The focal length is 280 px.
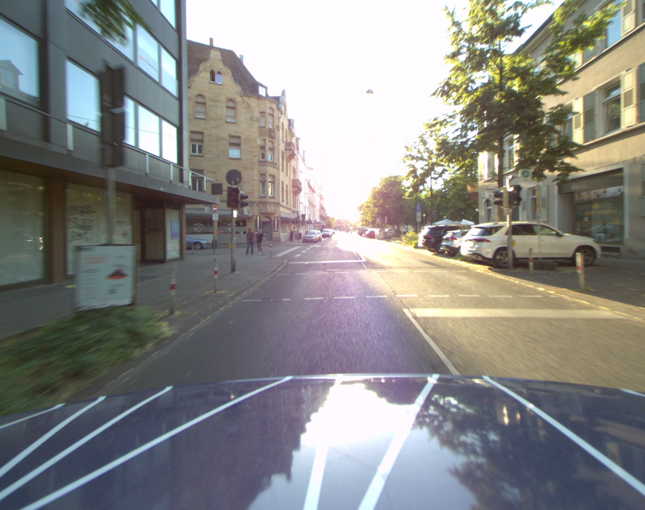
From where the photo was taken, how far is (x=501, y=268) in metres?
10.2

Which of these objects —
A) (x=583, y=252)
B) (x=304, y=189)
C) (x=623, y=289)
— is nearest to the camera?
(x=623, y=289)

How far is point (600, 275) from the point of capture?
8769 mm

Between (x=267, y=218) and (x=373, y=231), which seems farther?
(x=373, y=231)

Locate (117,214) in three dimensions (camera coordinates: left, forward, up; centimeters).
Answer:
(689, 1002, 140)

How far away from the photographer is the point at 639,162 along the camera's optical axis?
10.6m

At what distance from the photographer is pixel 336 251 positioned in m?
20.9

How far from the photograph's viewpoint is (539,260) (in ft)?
32.8

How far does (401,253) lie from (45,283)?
16077mm

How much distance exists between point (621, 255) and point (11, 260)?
20795mm

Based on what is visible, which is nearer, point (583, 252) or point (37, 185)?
point (37, 185)

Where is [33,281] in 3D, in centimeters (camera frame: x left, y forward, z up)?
(708, 756, -62)

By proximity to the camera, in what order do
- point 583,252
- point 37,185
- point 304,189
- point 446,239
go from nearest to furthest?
point 37,185 → point 583,252 → point 446,239 → point 304,189

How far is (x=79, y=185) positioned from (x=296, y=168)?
39839 millimetres

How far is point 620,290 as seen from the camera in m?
6.82

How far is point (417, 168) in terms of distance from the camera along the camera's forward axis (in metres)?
24.8

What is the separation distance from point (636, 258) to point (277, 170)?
1160 inches

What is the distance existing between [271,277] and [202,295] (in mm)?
3300

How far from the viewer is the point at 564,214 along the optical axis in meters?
15.2

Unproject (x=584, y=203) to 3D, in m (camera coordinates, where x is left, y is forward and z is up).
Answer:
(-13.32, 13.39, 2.61)

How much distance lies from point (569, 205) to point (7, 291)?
22937mm

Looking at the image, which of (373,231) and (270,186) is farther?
(373,231)

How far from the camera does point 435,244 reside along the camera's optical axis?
17171mm
